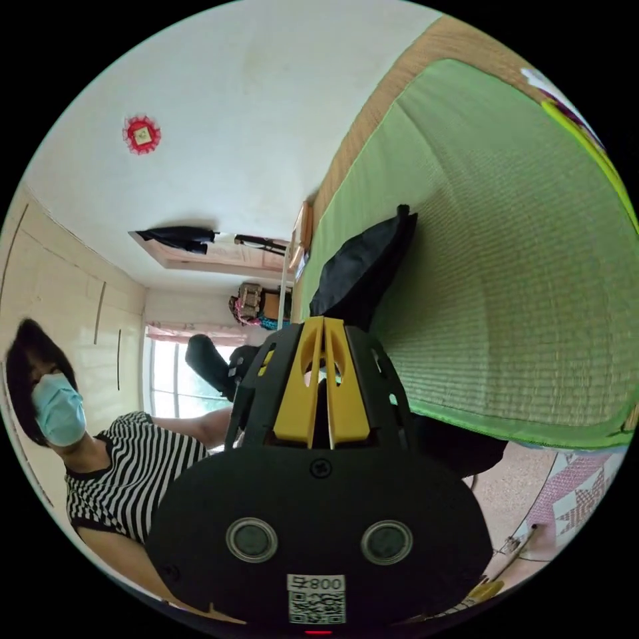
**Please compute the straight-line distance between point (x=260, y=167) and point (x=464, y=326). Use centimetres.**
165.2 cm

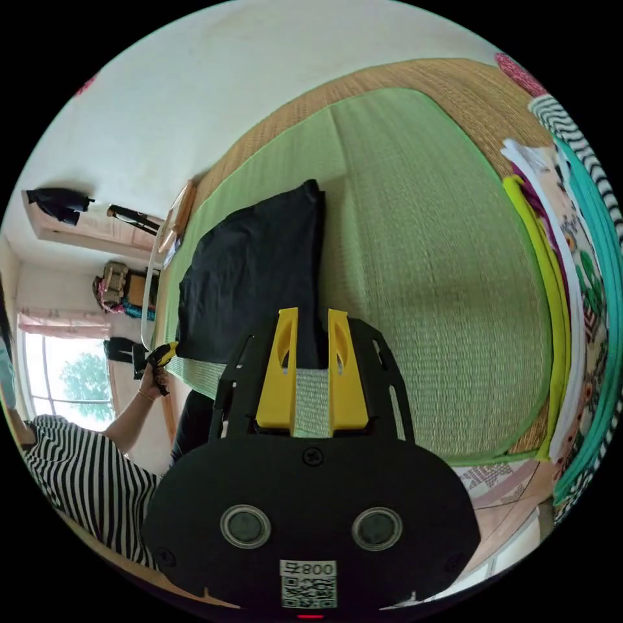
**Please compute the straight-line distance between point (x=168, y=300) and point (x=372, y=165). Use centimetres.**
139.2 cm

